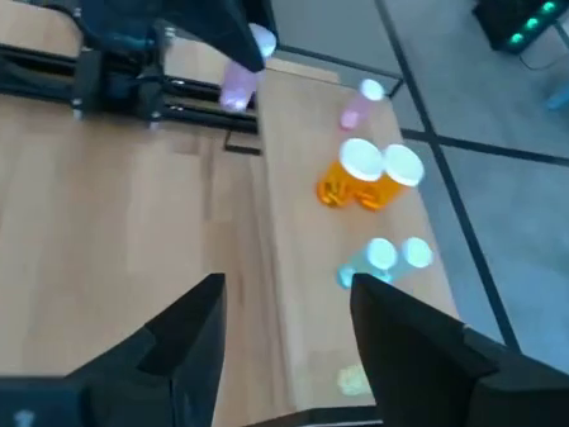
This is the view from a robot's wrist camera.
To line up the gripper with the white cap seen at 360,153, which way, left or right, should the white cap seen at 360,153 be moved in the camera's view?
left
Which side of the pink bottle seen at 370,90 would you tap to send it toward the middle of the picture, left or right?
right
